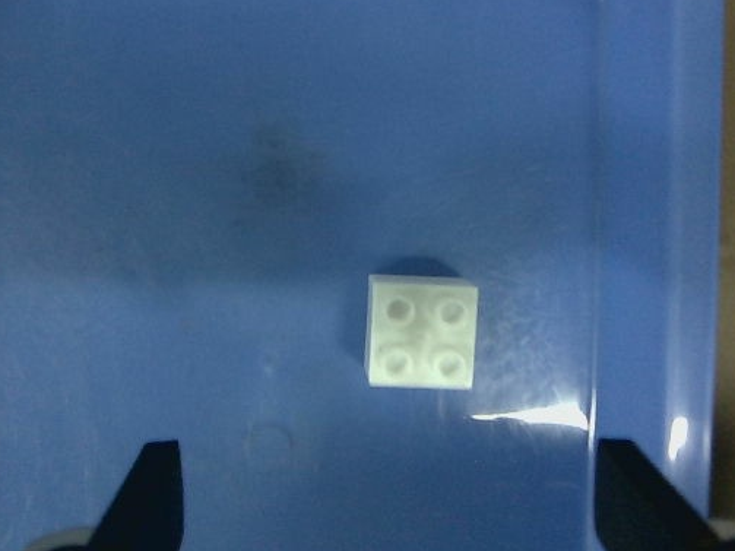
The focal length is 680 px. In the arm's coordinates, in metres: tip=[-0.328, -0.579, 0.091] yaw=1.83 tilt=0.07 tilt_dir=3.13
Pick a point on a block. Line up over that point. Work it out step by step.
Block: at (420, 316)
Where the gripper would land: (370, 361)
Gap right in the picture ≈ 0.017 m
Gap up in the picture ≈ 0.016 m
Picture right, in the arm's axes = (cos(yaw), sin(yaw)) = (cos(1.83), sin(1.83)) = (-0.256, 0.967)
Picture up, in the arm's axes = (-sin(yaw), cos(yaw)) = (-0.967, -0.256)
Move = gap right · picture right + gap up · picture up = 0.017 · (-0.256, 0.967) + 0.016 · (-0.967, -0.256) = (-0.020, 0.012) m
Goal = tip + move = (-0.328, -0.579) + (-0.020, 0.012) = (-0.348, -0.567) m
Distance to move = √((-0.020)² + 0.012²) = 0.023 m
Lined up before moving (within 0.02 m)? 0.023 ≥ 0.02, so no
